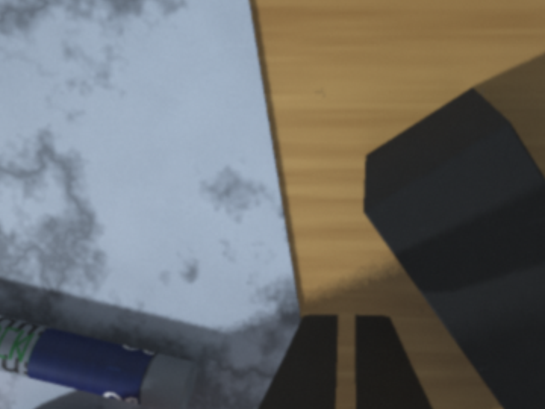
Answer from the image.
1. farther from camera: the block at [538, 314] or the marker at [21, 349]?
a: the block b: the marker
b: the marker
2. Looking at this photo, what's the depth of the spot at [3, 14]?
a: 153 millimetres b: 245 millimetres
a: 153 millimetres
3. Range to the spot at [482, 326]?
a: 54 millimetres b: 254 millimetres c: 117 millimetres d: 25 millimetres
c: 117 millimetres
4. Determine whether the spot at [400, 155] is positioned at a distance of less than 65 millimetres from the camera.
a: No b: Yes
a: No
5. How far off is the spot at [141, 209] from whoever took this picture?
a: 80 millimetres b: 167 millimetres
b: 167 millimetres
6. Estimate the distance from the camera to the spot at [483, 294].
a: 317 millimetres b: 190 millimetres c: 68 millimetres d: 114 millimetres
d: 114 millimetres
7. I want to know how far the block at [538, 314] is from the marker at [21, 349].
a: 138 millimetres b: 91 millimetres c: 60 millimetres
a: 138 millimetres
